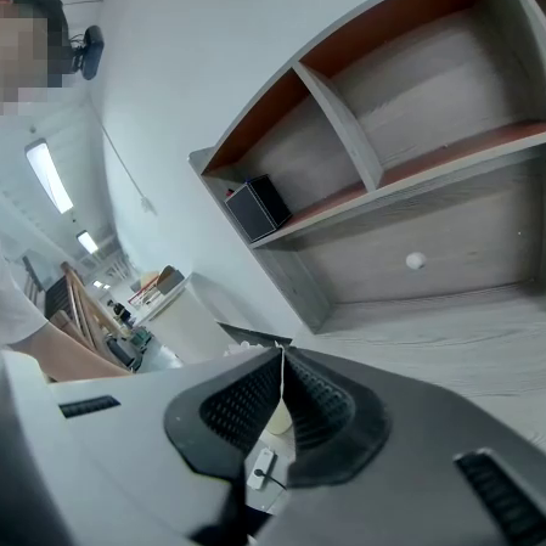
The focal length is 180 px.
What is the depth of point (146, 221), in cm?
131.0
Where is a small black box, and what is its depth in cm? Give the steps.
Pixel: (259, 206)
Opposite edges: (242, 184), (273, 231)
Size in the image = √((273 - 242)² + (231 - 184)²) = 56 px
Actual size ≈ 11.5 cm
Distance from the camera = focal length × actual size / size in the image = 180 × 11.5 / 56 = 37.0 cm
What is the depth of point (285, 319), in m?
0.955
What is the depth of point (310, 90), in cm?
17.8
